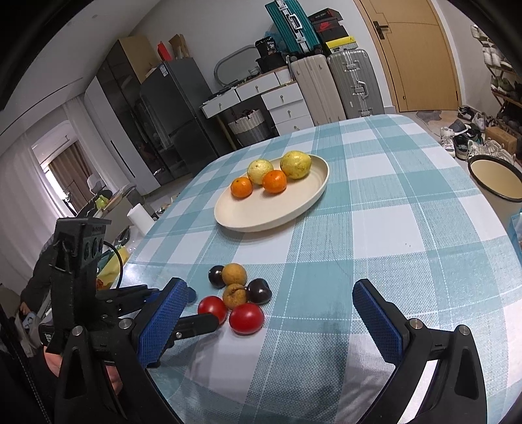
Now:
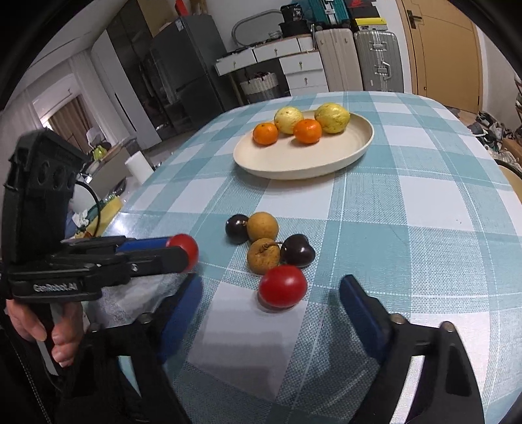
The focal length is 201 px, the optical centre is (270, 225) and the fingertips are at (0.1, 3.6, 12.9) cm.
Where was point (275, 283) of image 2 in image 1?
[239, 316]
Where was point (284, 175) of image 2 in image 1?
[254, 228]
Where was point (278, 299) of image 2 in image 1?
[242, 327]
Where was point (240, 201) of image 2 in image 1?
[222, 252]
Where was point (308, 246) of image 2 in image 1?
[265, 288]
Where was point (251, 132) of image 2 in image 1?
[229, 187]
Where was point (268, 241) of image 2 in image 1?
[236, 286]
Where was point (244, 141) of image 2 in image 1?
[223, 196]
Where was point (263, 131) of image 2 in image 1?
[238, 186]
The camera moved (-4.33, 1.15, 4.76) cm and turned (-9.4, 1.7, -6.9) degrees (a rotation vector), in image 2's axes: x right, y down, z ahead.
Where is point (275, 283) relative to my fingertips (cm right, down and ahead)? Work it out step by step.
Same point in image 1: (239, 316)
Lens distortion: too large to triangulate
Depth by eye ≈ 11.9 cm
Right of the camera = (x - centre x) × depth / focal length = (275 - 270) × 11.9 / 201 = 0.3 cm
Down from the camera = (y - centre y) × depth / focal length = (283 - 225) × 11.9 / 201 = 3.4 cm
Offset = (right, down, depth) - fingertips = (0.3, 3.4, 11.9) - (0.1, 3.6, 12.9) = (0.2, -0.2, -1.0) cm
If I closed now, would that point be between the fingertips? yes
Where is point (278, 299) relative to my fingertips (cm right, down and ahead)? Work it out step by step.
Same point in image 1: (242, 327)
Lens distortion: too large to triangulate
Depth by eye ≈ 11.7 cm
Right of the camera ≈ 0.5 cm
Down from the camera ≈ 4.5 cm
Offset = (right, down, depth) - fingertips = (0.5, 4.5, 11.7) - (0.1, 3.6, 12.9) = (0.4, 0.9, -1.2) cm
If I closed now, would that point be between the fingertips? yes
